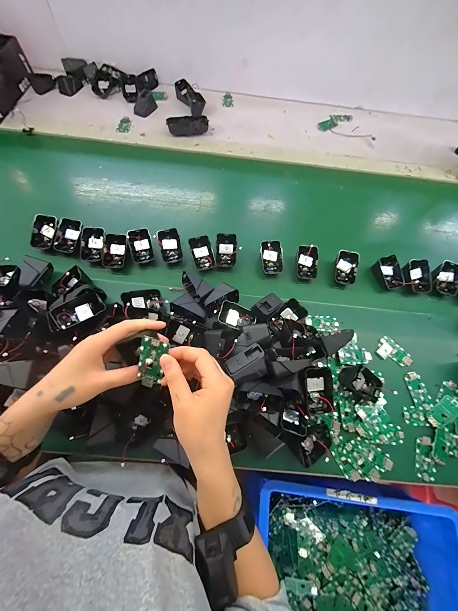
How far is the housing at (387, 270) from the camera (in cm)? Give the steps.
Opposite edges: (381, 257), (394, 289)
True size ~ 7.3 cm
Size in the image = sqrt((394 - 381)**2 + (289 - 257)**2) = 35 px
Focal length ~ 250 px
Distance = focal length * true size / size in the image = 250 * 7.3 / 35 = 52.1 cm
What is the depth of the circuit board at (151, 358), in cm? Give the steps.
Opposite edges: (158, 338), (146, 387)
True size ~ 5.7 cm
Size in the image = sqrt((158 - 146)**2 + (387 - 338)**2) = 50 px
Distance = focal length * true size / size in the image = 250 * 5.7 / 50 = 28.5 cm
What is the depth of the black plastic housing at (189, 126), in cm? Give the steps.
Opposite edges: (167, 126), (208, 125)
True size ~ 11.3 cm
Size in the image = sqrt((208 - 167)**2 + (126 - 125)**2) = 41 px
Distance = focal length * true size / size in the image = 250 * 11.3 / 41 = 68.9 cm
